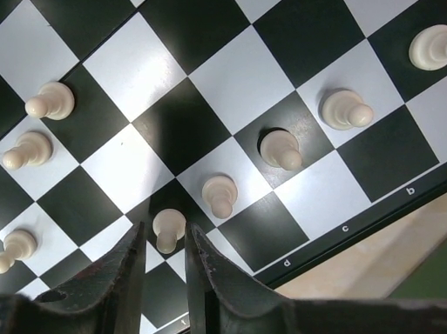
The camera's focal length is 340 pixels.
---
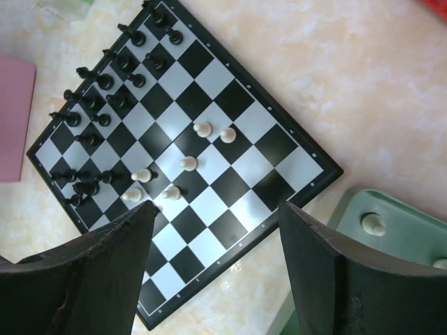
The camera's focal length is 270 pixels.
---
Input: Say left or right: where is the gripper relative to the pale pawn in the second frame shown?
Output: Right.
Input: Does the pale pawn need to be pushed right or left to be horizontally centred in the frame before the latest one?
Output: Right.
